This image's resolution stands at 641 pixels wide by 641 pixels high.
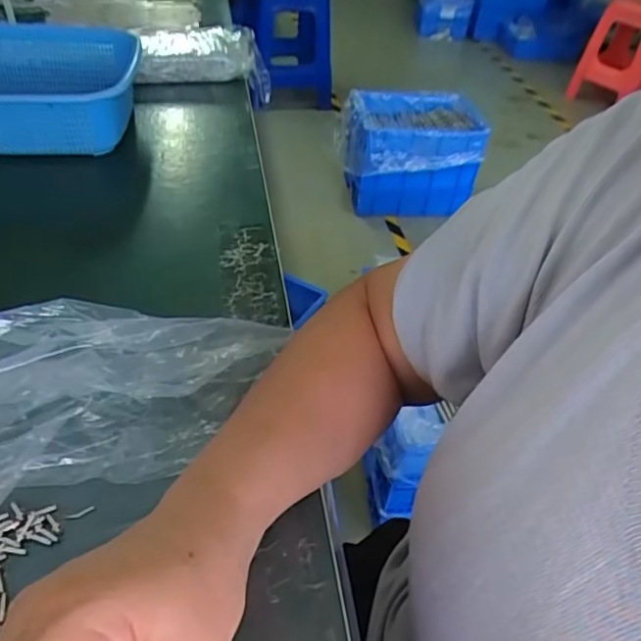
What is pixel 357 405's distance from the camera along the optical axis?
0.34m

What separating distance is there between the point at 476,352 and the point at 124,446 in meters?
0.22

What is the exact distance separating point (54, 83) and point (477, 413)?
0.76 metres

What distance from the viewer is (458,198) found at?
1.89 metres

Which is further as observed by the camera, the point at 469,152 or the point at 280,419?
the point at 469,152

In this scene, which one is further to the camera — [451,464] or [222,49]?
[222,49]

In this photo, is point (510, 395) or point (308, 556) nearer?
point (510, 395)

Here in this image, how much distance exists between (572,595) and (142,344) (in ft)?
0.89

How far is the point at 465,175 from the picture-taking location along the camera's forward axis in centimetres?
185.4

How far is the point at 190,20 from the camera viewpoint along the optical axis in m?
0.83

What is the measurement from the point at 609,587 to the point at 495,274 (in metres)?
0.14

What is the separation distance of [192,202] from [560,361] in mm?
456

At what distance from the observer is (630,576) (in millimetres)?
183

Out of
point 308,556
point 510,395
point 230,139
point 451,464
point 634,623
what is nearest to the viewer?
point 634,623

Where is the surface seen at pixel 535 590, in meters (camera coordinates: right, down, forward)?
(0.078, 0.098, 0.210)

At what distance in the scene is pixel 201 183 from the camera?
0.59 m

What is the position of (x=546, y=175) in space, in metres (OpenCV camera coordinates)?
(0.103, -0.066, 0.263)

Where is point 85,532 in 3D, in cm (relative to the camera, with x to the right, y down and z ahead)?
(-13.2, 11.9, 32.6)

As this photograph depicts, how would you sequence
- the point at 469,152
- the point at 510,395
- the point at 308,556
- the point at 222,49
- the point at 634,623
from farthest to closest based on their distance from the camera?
the point at 469,152 > the point at 222,49 > the point at 308,556 > the point at 510,395 > the point at 634,623

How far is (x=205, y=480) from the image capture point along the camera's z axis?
0.26 m

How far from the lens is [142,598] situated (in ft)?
0.62

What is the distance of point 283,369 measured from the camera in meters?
0.34

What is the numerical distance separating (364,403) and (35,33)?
0.66m
